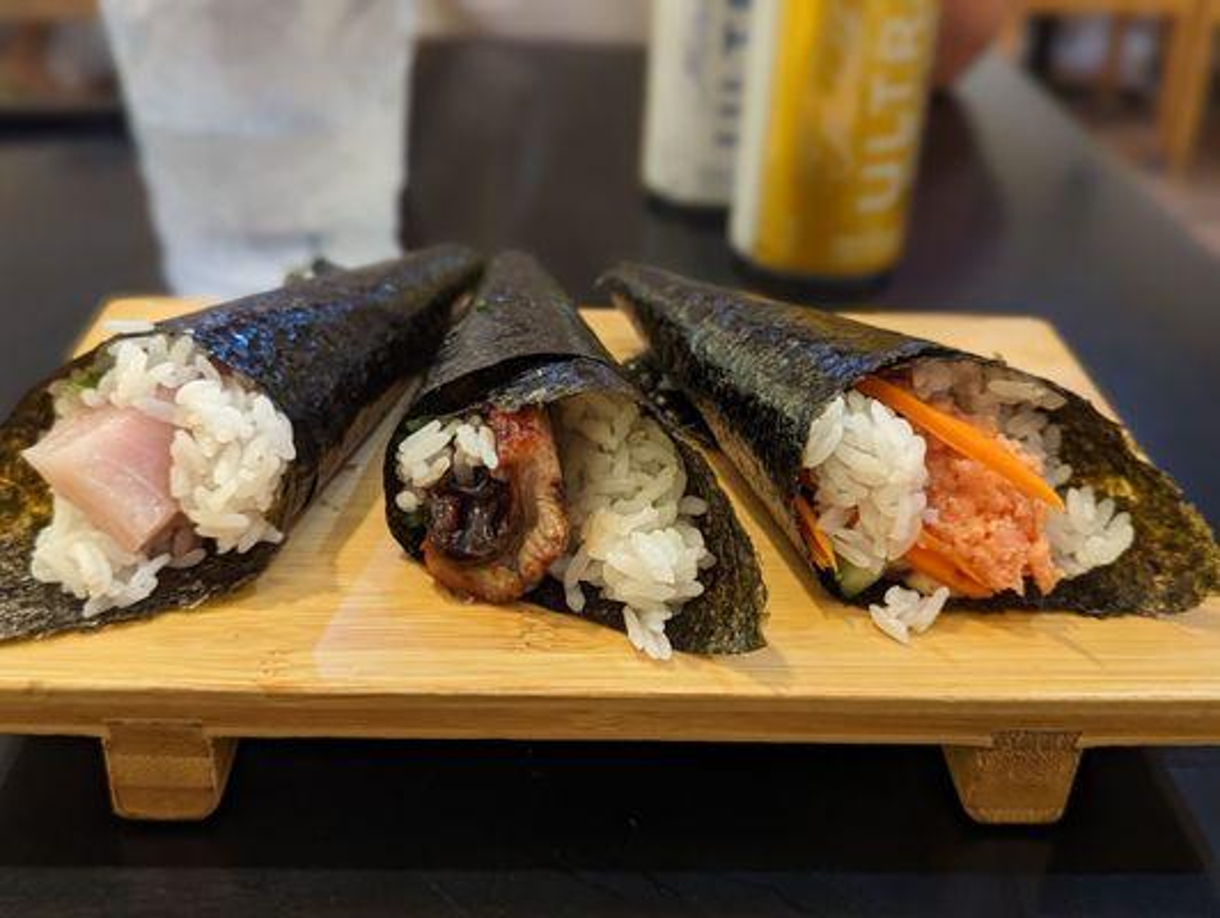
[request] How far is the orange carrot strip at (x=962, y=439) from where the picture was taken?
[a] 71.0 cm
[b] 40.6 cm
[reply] [b] 40.6 cm
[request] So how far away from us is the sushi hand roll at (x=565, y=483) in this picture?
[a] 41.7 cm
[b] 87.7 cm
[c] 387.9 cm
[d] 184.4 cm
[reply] [a] 41.7 cm
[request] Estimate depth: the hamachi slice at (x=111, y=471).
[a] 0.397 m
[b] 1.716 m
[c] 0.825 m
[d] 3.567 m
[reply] [a] 0.397 m
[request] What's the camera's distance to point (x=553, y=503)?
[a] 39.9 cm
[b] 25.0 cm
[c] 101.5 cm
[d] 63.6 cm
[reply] [a] 39.9 cm
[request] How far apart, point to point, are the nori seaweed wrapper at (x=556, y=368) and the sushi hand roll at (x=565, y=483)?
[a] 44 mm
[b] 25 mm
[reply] [b] 25 mm
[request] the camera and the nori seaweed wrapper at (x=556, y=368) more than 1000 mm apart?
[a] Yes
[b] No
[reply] [b] No
